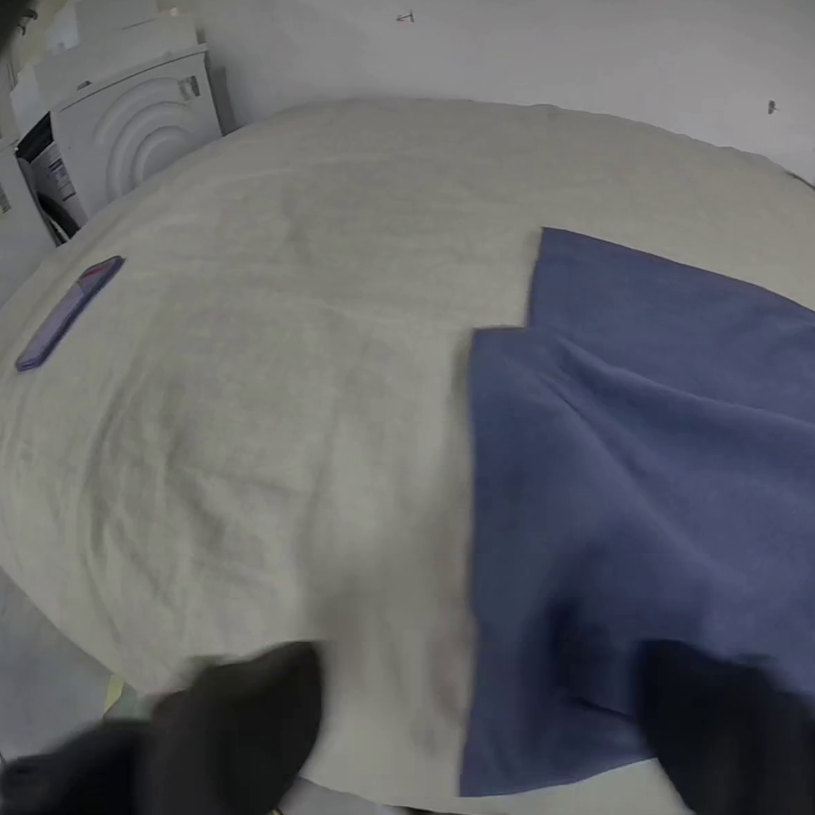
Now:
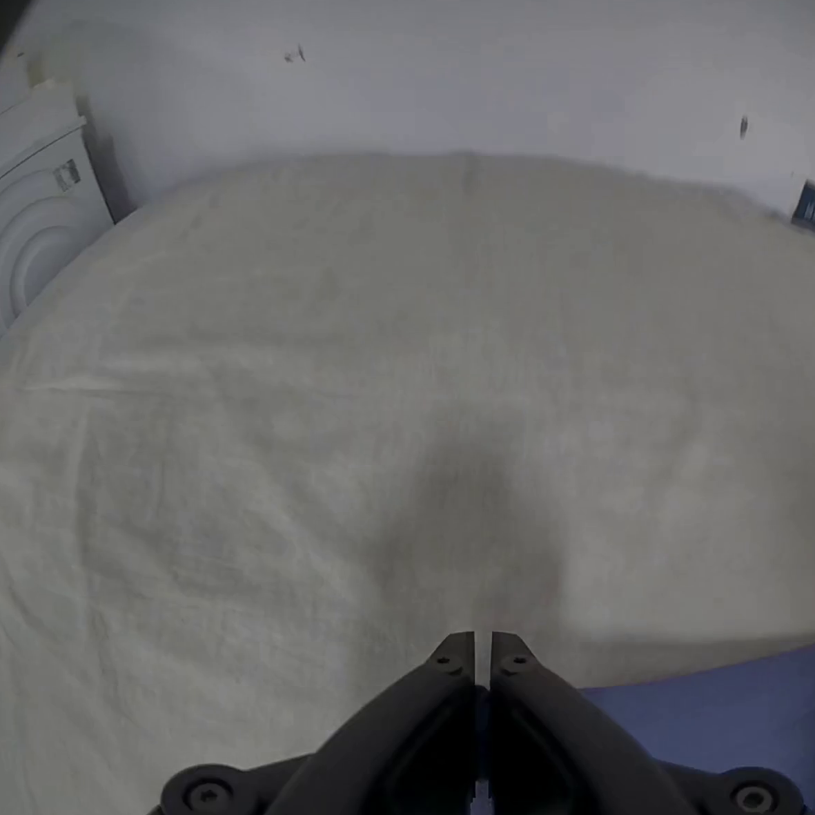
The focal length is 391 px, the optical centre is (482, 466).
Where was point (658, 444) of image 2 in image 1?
[679, 212]
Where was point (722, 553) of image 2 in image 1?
[723, 254]
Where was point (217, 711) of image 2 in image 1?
[410, 254]
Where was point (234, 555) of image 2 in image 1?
[431, 207]
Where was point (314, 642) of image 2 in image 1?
[487, 230]
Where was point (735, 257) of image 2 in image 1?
[747, 179]
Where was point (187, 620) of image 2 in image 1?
[392, 227]
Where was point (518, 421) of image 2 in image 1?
[598, 189]
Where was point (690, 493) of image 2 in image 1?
[700, 231]
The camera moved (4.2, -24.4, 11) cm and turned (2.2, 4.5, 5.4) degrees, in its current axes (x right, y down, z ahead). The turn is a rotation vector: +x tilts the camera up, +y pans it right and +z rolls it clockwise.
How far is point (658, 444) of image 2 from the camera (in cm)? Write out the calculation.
In image 1: (679, 212)
Lens distortion: too large to triangulate
Depth by eye ~ 22.0 cm
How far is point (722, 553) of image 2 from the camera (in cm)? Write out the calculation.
In image 1: (723, 254)
Lens distortion: too large to triangulate
Depth by eye ~ 18.6 cm
